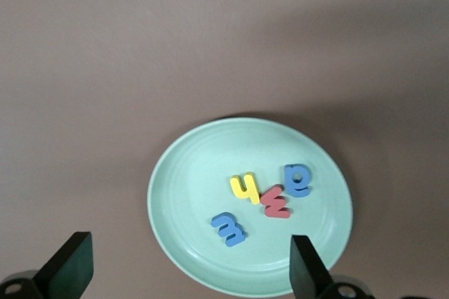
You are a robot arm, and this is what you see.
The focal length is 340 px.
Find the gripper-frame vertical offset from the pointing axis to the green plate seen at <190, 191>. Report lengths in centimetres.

2.4 cm down

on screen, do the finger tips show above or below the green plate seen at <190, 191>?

below

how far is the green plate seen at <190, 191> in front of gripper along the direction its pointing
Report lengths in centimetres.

19.0 cm

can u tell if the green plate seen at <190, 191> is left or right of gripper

left

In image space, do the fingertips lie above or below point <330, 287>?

above

